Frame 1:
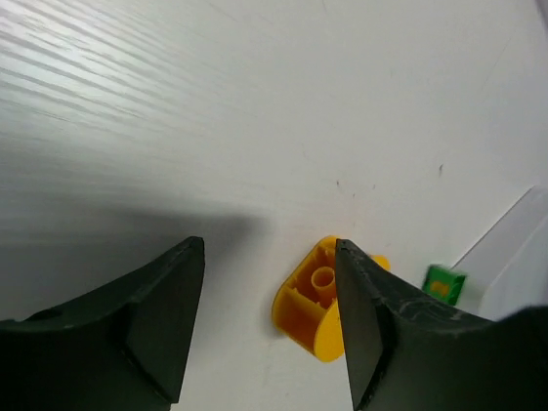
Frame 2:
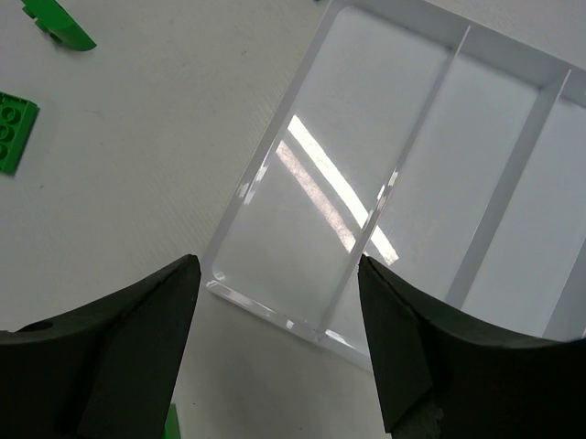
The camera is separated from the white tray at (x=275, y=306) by 286mm.
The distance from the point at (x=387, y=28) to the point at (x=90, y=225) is 298mm.
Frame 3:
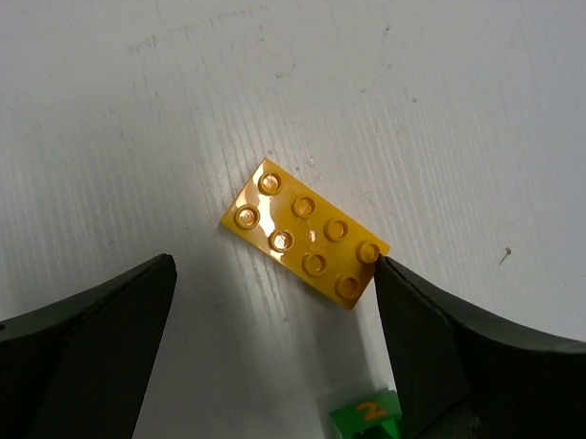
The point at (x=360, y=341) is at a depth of 168mm.
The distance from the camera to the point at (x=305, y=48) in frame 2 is 303mm.
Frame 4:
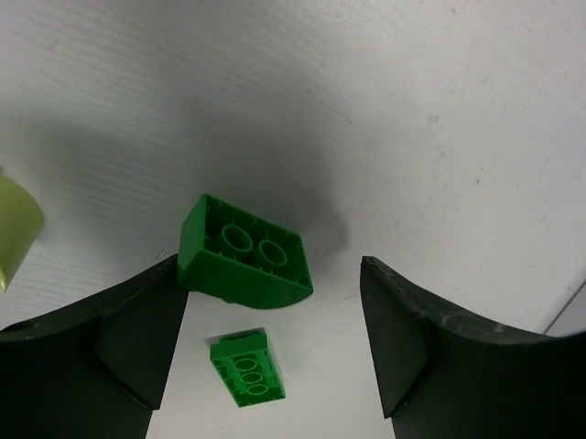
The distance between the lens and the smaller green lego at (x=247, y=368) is 205mm.
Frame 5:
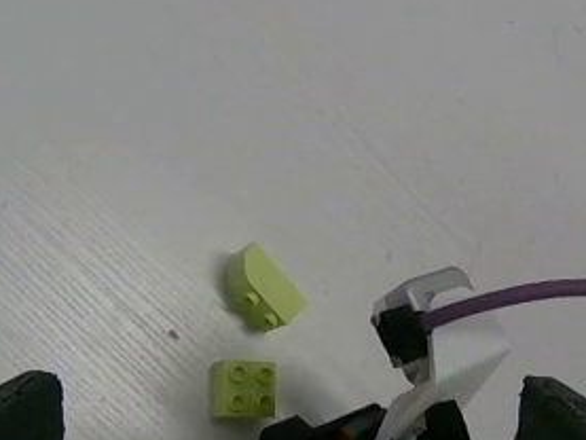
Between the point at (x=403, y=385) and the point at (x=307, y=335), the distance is 72mm.
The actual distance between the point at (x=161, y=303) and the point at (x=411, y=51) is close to 257mm.
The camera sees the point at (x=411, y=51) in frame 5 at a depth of 592mm.
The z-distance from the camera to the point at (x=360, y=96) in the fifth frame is 564mm.
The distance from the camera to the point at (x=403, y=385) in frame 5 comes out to 519mm.
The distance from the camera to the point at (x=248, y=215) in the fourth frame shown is 141mm.
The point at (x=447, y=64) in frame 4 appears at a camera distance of 118mm.
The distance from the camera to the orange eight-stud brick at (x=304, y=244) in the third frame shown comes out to 148mm.
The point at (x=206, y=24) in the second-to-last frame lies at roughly 101mm from the camera.
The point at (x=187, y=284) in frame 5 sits 481mm from the camera.
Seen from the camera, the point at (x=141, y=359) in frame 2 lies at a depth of 93mm.
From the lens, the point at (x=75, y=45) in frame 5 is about 493mm away.
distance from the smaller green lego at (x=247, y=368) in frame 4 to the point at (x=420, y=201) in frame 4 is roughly 132mm
